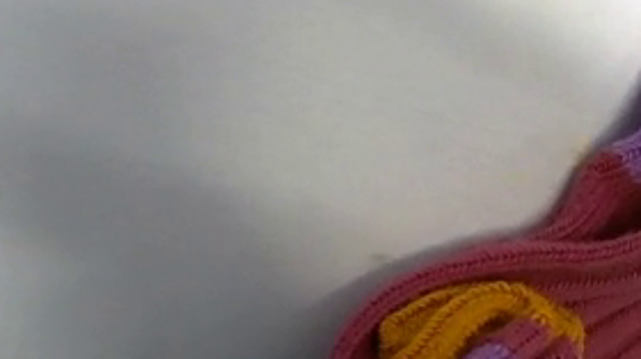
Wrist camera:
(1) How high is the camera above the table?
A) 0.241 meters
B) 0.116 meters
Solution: B
